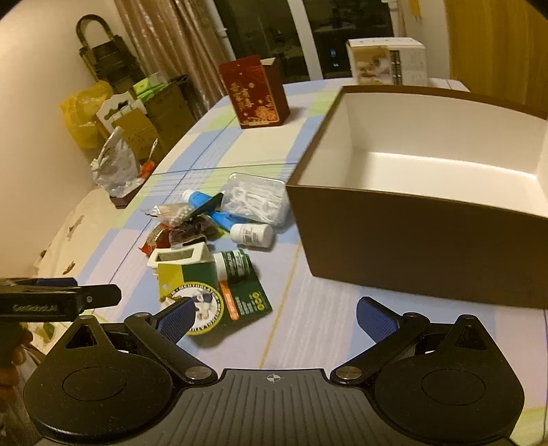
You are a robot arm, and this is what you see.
- How much distance separates the camera from the brown box located at (411, 237) in cm?
= 16.7
- How much distance separates the camera from the spot at pixel (450, 167) in cm?
= 30.6
- How much distance separates the camera from the spot at pixel (85, 186) in cm?
= 137.5
- How much distance separates the camera from the spot at pixel (407, 94) in cm?
= 27.5
- How much distance separates the camera from the spot at pixel (227, 57) in cm?
= 150.9
